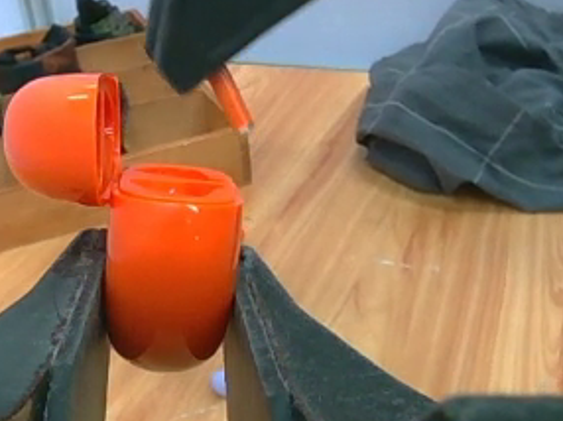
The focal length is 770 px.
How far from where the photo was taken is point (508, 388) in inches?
16.12

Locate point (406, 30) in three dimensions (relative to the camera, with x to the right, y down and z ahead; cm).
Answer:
(12.9, -19.0, 82.2)

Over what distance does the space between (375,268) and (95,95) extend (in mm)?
401

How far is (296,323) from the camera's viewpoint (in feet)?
0.33

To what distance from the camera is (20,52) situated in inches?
27.92

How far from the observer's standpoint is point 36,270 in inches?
20.28

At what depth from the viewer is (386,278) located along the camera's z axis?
489 mm

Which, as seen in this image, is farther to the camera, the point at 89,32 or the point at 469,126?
the point at 89,32

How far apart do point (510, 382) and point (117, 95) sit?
34.2 centimetres

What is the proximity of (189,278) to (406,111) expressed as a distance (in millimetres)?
467

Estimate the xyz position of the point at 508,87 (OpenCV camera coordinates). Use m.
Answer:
(0.159, -0.088, 0.566)

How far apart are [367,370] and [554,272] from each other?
1.393 ft

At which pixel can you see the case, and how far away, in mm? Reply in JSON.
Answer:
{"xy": [174, 262], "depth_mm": 111}

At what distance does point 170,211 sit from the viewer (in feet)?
0.35

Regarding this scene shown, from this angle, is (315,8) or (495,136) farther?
(315,8)

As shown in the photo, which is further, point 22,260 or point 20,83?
point 20,83

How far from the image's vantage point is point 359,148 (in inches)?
24.89

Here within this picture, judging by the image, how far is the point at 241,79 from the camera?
76.7 centimetres
